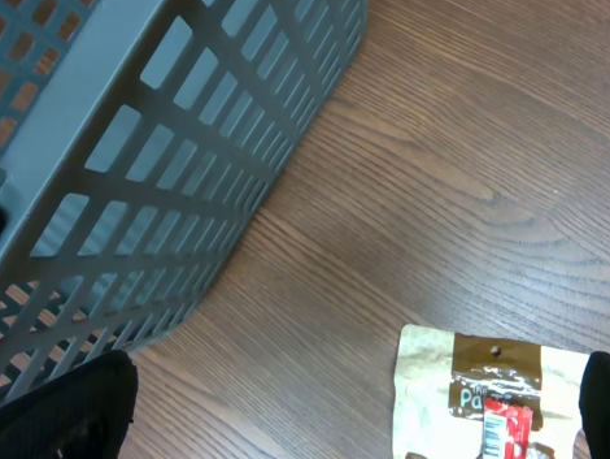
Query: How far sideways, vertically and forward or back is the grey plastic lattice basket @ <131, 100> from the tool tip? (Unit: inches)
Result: Left: 3.0in, up: 1.9in, forward: 3.0in.
